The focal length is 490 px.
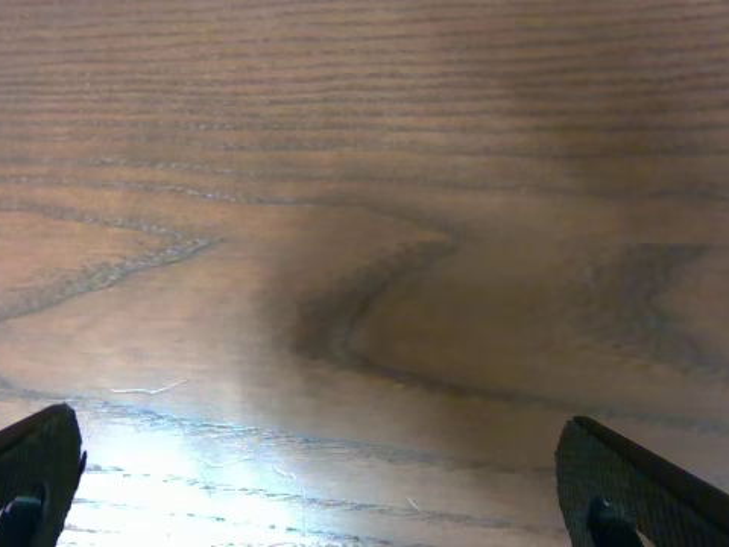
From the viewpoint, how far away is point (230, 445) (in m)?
0.160

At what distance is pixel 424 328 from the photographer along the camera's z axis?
0.166 meters

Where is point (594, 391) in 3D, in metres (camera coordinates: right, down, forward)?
(0.072, 0.037, 0.163)

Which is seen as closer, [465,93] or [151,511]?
[151,511]

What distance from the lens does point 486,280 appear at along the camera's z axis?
168 mm

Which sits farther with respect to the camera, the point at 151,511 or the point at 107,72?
the point at 107,72

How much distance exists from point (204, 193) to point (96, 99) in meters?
0.060

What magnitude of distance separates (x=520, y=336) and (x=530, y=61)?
0.319 ft

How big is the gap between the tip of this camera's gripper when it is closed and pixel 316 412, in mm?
69

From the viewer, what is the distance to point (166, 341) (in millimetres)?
166

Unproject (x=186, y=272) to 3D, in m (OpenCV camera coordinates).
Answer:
(-0.063, 0.000, 0.169)

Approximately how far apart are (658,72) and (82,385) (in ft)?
0.748

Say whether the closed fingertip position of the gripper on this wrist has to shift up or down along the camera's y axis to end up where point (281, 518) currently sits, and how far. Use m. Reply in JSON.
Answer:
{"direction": "down", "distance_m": 0.045}

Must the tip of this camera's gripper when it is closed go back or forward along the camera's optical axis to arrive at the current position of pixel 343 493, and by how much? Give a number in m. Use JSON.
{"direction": "forward", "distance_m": 0.064}

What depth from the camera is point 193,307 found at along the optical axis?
16.7 centimetres

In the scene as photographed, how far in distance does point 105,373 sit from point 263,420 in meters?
0.059

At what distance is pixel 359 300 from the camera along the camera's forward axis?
0.168m

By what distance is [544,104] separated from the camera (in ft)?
0.584

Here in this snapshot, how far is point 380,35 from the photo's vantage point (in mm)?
183

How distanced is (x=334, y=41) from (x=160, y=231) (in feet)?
0.313

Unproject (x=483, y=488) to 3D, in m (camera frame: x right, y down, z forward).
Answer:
(0.037, 0.067, 0.158)

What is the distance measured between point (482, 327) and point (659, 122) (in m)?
0.093

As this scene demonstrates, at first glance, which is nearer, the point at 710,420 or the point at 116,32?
the point at 710,420

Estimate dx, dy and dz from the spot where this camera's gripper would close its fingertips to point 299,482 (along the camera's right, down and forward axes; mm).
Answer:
(-11, 33, 64)

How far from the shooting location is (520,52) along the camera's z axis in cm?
18.1
